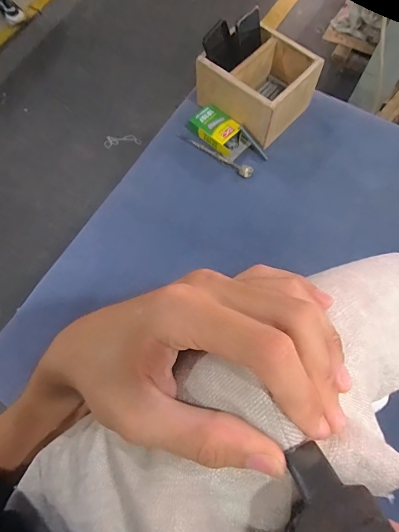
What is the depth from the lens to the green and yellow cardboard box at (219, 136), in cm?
84.2
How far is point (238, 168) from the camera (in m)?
0.83
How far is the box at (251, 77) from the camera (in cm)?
83.3
